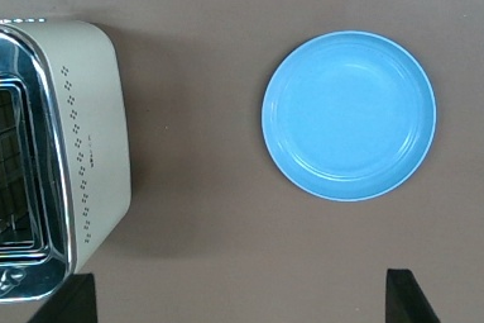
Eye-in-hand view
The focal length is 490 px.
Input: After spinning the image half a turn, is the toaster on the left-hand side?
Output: no
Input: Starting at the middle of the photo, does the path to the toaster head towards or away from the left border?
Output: towards
